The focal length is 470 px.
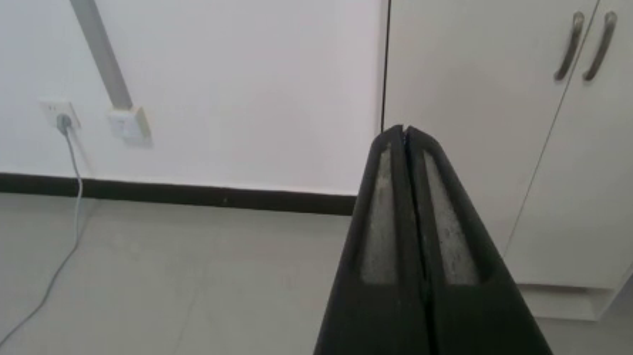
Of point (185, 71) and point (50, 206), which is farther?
point (50, 206)

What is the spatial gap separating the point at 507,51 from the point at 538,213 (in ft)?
1.096

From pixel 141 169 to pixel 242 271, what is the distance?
37.4 cm

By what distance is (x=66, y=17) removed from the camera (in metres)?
0.954

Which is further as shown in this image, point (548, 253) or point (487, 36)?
point (548, 253)

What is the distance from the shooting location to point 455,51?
576 mm

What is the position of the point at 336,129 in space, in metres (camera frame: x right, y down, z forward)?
(0.047, -0.108, 1.062)

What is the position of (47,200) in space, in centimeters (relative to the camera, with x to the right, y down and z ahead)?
(-71.3, 6.1, 133.4)

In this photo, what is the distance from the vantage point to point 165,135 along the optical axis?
3.744 ft

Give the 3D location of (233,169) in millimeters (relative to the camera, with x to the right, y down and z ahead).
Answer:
(-201, -20, 1195)

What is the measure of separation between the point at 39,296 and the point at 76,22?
61.9 centimetres

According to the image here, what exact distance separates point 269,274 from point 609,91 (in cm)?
81.8

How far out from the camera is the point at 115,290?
44.51 inches

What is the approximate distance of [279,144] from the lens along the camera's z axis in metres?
1.113

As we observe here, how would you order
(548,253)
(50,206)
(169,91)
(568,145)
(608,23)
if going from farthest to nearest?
(50,206), (169,91), (548,253), (568,145), (608,23)

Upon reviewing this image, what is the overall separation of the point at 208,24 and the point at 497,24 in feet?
1.894

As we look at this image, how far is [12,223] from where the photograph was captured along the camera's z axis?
128.6 centimetres

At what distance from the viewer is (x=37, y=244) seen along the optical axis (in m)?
1.235

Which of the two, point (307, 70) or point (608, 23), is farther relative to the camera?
point (307, 70)

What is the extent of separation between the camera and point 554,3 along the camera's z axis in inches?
20.47

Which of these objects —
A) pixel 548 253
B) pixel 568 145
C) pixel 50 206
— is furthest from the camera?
pixel 50 206

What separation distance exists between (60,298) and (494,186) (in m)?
0.977

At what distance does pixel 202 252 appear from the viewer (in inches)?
46.76
